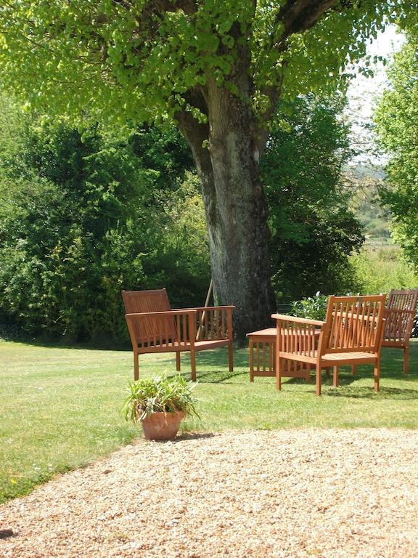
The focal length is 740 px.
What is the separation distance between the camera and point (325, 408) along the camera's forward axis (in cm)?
763

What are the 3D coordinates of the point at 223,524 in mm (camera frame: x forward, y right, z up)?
(4215, 85, -1397)

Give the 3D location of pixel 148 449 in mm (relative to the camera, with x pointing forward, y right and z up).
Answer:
(5930, -486, -1366)

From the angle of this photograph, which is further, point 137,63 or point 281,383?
point 137,63

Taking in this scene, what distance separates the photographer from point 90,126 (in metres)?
20.8

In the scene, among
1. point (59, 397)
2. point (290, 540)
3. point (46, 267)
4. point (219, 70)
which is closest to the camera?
point (290, 540)

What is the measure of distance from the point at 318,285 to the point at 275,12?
13.0 m

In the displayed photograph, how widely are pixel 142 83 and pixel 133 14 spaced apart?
1212 millimetres

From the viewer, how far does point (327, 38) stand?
15.1m

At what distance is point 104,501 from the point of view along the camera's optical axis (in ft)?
15.2

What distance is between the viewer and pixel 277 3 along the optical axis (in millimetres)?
15273

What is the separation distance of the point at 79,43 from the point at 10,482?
1063 cm

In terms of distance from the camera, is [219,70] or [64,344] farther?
[64,344]

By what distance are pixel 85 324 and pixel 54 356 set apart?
13.0 ft

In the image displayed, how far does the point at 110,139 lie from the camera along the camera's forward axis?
21953mm

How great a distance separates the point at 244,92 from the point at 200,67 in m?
1.14

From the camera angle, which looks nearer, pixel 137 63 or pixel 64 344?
pixel 137 63

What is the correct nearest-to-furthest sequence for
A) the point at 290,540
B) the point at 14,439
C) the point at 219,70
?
the point at 290,540 < the point at 14,439 < the point at 219,70

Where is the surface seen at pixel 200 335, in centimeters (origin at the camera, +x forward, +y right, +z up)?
(1084, -12, -82)

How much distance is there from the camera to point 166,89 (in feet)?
45.1

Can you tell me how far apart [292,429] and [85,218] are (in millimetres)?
15809

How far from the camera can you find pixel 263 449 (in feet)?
18.9

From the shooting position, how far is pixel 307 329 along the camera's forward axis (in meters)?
8.71
